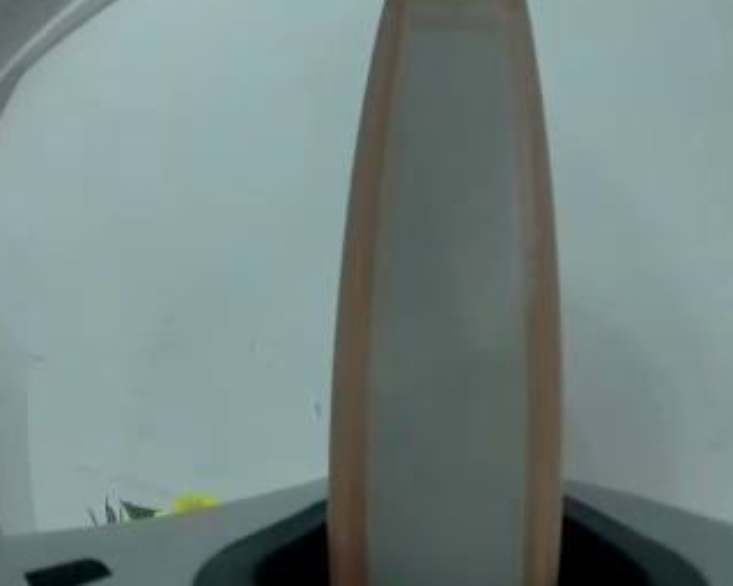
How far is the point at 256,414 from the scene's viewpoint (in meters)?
0.344

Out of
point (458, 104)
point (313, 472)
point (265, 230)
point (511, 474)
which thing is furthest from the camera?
point (265, 230)

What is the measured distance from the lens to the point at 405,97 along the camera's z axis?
9.0 cm

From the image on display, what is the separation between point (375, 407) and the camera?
0.215ft

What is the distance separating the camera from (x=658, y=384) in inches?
8.75

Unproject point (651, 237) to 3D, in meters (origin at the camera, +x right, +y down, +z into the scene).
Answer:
(0.259, -0.056, 0.250)

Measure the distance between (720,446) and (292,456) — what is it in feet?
1.318

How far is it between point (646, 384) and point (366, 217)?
0.292 meters

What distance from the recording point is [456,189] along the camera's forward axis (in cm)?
7.9

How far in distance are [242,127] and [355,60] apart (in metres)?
0.171

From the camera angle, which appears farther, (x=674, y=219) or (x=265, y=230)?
(x=265, y=230)

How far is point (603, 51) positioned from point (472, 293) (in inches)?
18.01

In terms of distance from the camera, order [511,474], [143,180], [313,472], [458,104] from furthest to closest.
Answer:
[143,180]
[313,472]
[458,104]
[511,474]

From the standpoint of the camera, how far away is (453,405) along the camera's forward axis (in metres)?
0.064

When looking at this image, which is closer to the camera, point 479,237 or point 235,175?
point 479,237

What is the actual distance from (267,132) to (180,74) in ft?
0.976

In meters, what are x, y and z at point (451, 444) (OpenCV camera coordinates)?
(0.016, 0.030, 0.062)

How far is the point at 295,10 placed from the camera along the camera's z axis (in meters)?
0.501

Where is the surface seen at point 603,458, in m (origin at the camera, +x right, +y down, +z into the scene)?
(0.192, 0.141, 0.226)

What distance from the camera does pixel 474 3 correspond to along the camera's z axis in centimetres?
9.8

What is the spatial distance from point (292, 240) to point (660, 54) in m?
0.501

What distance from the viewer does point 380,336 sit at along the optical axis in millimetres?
70

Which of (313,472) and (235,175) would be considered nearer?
(313,472)
